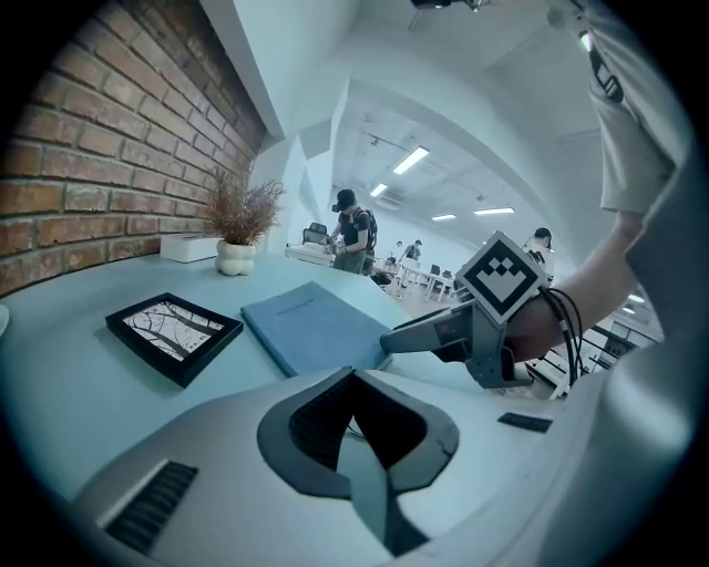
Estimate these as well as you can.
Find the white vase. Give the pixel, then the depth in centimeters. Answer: [235, 259], 36.4 cm
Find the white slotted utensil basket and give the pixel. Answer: no white slotted utensil basket visible
